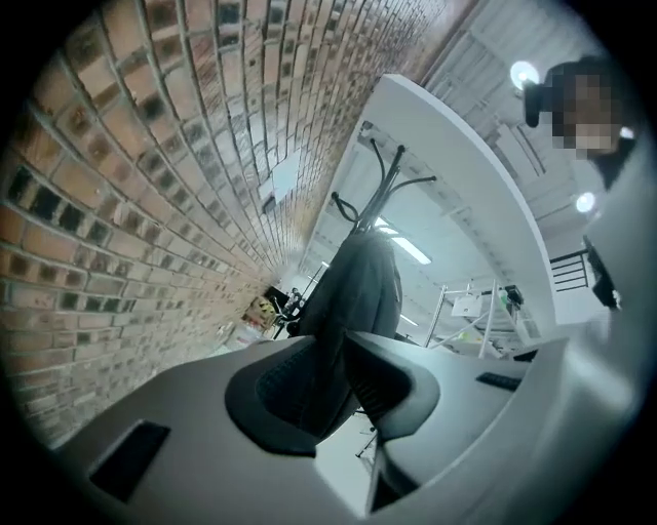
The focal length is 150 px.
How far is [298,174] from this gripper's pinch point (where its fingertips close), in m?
0.999

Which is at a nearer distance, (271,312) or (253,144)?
(253,144)

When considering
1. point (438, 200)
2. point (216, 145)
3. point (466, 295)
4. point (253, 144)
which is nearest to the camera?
point (216, 145)

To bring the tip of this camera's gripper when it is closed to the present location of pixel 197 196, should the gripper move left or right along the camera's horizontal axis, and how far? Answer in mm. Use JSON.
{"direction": "left", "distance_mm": 400}

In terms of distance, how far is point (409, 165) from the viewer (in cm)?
156.5

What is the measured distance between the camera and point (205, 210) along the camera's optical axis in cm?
42.1

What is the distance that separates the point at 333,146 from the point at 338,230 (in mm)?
2550

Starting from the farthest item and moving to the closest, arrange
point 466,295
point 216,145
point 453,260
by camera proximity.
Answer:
point 453,260, point 466,295, point 216,145

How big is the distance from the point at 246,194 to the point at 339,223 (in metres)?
2.616

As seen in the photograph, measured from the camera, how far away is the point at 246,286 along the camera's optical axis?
4.502ft

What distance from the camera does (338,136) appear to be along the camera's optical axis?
98.9cm

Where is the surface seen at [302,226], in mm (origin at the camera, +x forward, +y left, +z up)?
(2007, 378, 442)

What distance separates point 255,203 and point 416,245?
2.039 meters

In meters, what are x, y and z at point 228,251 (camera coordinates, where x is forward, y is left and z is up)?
(0.716, 0.529, 0.039)

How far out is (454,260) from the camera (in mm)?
2299

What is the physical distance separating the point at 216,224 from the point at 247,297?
1365 millimetres

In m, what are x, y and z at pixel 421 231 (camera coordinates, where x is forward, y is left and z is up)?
(2.272, -1.454, 0.454)

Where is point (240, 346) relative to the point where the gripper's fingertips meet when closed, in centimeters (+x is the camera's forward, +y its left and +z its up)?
(166.1, 123.0, -112.7)

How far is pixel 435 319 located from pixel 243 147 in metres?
1.949

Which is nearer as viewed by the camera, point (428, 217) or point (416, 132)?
point (416, 132)

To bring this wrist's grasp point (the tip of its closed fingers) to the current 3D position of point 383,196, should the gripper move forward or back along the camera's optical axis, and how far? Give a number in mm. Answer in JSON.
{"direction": "forward", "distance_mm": 384}

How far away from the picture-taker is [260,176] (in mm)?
575

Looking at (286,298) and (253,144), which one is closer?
(253,144)

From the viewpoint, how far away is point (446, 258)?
2399mm

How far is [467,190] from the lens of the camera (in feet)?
3.762

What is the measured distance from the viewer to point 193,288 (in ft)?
1.895

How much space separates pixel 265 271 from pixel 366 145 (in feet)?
6.104
